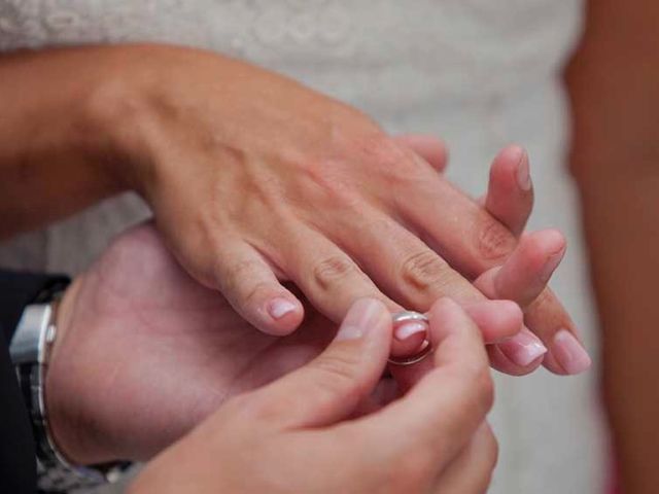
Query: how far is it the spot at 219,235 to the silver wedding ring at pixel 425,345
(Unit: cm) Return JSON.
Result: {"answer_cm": 11}
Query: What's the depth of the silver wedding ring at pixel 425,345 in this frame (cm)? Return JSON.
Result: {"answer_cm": 59}
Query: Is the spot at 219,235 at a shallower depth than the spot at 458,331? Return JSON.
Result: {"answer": false}
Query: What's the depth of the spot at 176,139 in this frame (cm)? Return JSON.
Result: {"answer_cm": 69}
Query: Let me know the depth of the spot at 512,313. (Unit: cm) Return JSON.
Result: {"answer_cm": 58}
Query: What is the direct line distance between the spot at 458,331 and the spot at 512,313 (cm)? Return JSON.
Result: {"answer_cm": 3}
